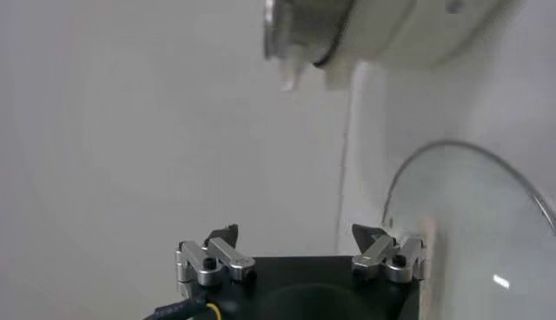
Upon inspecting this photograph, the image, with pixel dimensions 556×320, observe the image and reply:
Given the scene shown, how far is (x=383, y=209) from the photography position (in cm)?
48.5

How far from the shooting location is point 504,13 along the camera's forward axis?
0.882 feet

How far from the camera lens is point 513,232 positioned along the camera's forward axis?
25.1cm

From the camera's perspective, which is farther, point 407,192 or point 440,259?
point 407,192

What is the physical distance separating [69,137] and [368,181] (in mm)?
631

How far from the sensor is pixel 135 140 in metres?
0.616

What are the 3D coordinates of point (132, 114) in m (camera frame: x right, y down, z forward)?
(-0.318, -0.103, 0.608)

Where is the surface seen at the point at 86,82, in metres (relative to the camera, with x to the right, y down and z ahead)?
(-0.408, -0.169, 0.593)

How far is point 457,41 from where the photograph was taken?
0.943 ft

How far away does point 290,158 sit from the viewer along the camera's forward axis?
2.178 ft

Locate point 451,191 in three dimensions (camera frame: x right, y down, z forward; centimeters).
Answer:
(19.7, 3.3, 32.7)

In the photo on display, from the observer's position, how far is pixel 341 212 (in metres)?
0.682

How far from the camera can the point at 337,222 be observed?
70.0cm

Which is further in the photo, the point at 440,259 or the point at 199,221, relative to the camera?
the point at 199,221

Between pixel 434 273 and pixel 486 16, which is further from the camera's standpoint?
pixel 434 273

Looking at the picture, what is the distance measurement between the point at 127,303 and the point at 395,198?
25.59 inches

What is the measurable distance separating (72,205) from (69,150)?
0.124 metres

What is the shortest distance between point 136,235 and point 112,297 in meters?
0.167

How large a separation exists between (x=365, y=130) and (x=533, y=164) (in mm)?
348

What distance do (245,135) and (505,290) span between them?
1.673 feet

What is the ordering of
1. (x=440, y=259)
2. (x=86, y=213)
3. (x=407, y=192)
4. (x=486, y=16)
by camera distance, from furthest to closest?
(x=86, y=213)
(x=407, y=192)
(x=440, y=259)
(x=486, y=16)

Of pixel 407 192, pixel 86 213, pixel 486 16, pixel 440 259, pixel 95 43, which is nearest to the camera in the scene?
pixel 486 16

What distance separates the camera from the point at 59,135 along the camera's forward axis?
0.606 meters
